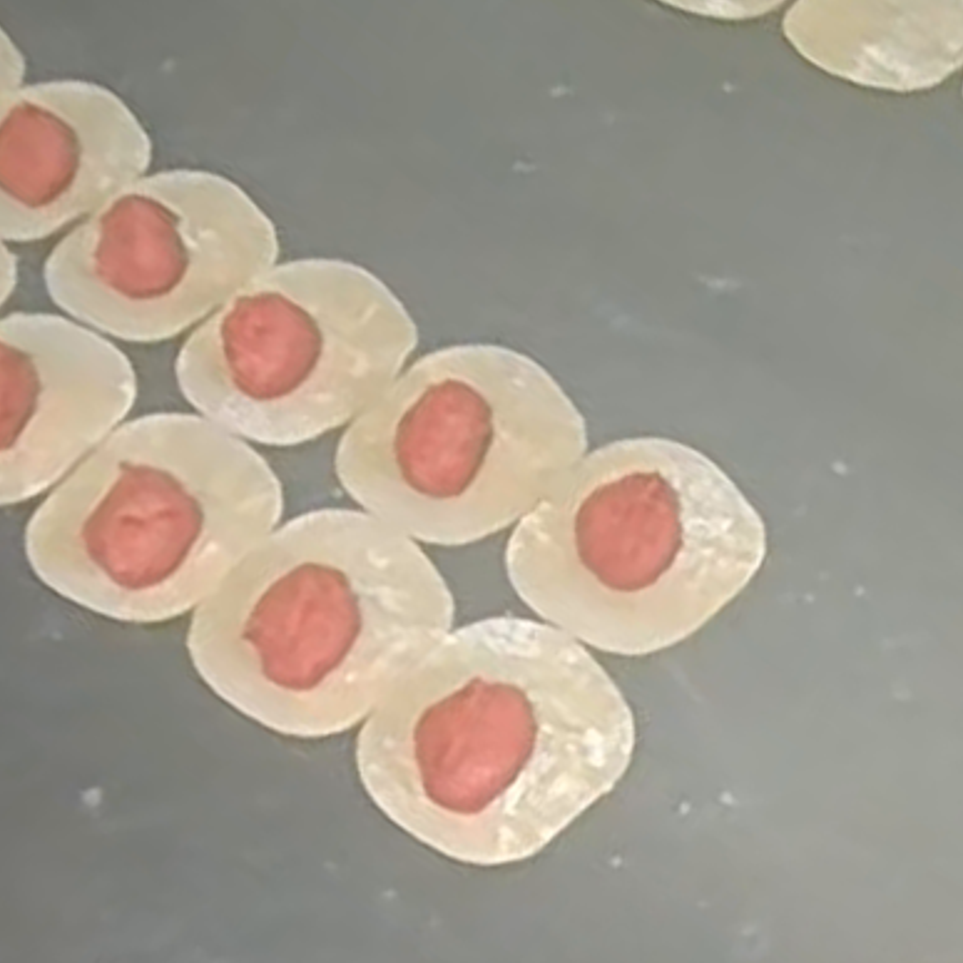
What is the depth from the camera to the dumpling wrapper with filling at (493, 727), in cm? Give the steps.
Edge pixels: (395, 825), (590, 653)
Real size across the view ≈ 8.2 cm
Size in the image = √((590 - 395)² + (825 - 653)²) = 260 px
Focal length ≈ 1810 px
Depth = focal length × real size / size in the image = 1810 × 8.2 / 260 = 57.1 cm
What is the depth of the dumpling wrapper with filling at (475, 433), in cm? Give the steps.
Edge pixels: (385, 521), (543, 368)
Real size across the view ≈ 7.8 cm
Size in the image = √((543 - 385)² + (521 - 368)²) = 220 px
Depth = focal length × real size / size in the image = 1810 × 7.8 / 220 = 64.2 cm
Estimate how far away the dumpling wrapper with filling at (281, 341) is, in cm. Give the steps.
Edge pixels: (218, 424), (380, 279)
Real size across the view ≈ 7.9 cm
Size in the image = √((380 - 218)² + (424 - 279)²) = 217 px
Depth = focal length × real size / size in the image = 1810 × 7.9 / 217 = 65.9 cm
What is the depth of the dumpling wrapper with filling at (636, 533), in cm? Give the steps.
Edge pixels: (556, 626), (718, 466)
Real size across the view ≈ 7.7 cm
Size in the image = √((718 - 556)² + (626 - 466)²) = 228 px
Depth = focal length × real size / size in the image = 1810 × 7.7 / 228 = 61.1 cm
